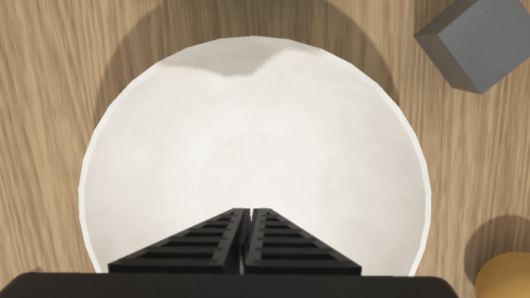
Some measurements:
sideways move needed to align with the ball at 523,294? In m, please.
Right 0.152 meters.
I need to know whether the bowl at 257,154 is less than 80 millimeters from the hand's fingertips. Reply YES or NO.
NO.
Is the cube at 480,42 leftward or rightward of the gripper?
Right.
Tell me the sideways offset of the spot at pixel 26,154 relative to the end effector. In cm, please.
Left 15.1 centimeters.
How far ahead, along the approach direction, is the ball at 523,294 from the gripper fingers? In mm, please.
Approx. 68 millimeters.
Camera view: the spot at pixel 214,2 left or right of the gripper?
Left.
